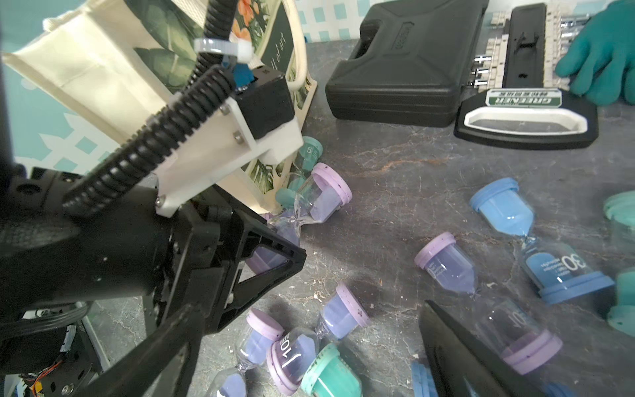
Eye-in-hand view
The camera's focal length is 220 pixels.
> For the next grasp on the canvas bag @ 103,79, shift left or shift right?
It's left for the canvas bag @ 103,79.
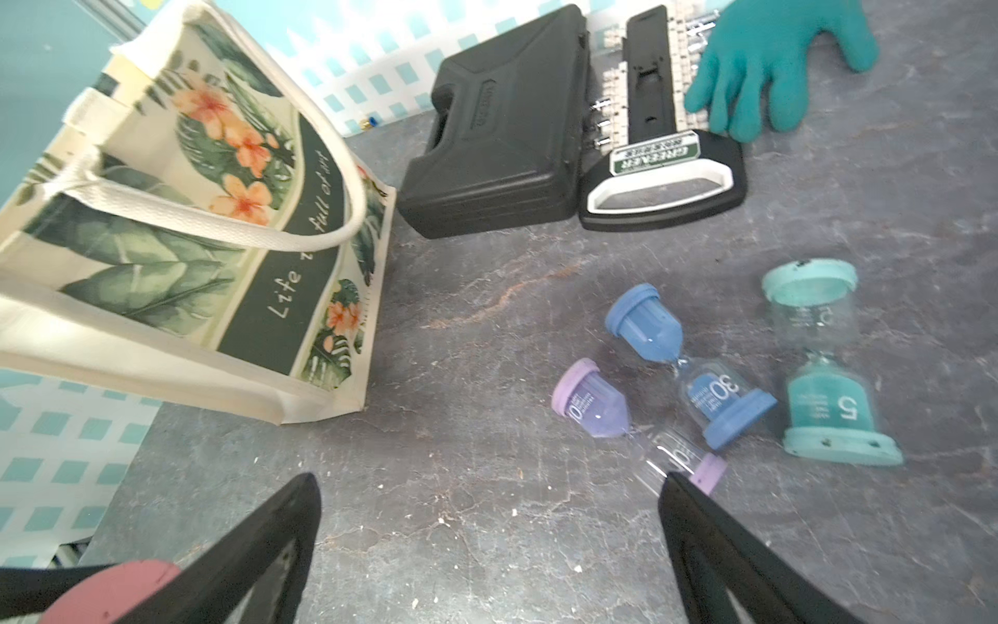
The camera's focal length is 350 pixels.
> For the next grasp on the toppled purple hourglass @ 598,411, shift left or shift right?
It's right for the toppled purple hourglass @ 598,411.
